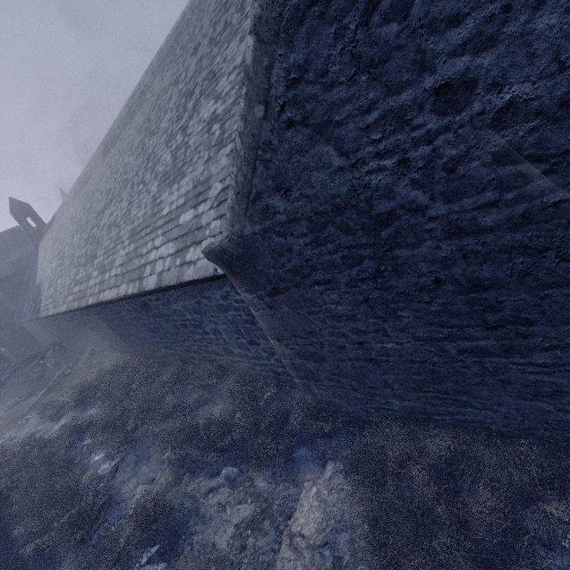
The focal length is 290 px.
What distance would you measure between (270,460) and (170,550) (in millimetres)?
1724

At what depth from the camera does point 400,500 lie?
3.04m

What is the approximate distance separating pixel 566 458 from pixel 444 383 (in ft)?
3.89

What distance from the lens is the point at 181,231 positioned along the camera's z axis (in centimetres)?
557

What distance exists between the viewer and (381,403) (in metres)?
3.74

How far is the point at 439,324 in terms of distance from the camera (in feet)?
8.68

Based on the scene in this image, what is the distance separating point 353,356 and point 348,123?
2508mm

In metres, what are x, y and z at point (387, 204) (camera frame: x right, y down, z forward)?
(0.81, -0.63, 2.26)

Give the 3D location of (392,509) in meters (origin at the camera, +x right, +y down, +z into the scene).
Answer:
(1.14, 2.39, 3.04)

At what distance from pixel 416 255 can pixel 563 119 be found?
3.72 ft

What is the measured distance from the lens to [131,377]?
9.43 m

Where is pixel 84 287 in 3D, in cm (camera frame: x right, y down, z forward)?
(-728, 10, 1041)

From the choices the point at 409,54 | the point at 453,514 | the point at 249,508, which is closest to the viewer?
the point at 409,54

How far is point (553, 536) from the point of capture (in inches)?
92.3

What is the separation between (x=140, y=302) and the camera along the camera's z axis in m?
7.31

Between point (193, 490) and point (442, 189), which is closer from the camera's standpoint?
point (442, 189)

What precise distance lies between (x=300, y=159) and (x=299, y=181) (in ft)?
0.59

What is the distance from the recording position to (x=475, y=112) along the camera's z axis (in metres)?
1.70

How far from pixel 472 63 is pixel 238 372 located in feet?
19.7

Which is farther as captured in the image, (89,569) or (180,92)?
(180,92)

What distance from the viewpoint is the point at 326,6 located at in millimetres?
1765

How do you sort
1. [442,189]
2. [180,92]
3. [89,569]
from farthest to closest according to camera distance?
[180,92] > [89,569] > [442,189]

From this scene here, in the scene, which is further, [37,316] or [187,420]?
[37,316]
